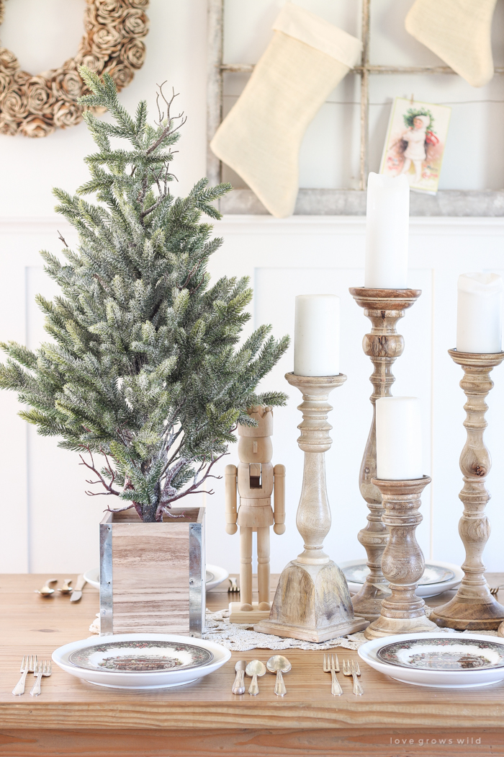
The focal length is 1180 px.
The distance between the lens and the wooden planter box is 6.3ft.
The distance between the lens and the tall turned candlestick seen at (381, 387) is 6.8ft.
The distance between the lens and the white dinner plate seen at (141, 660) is 6.0ft.
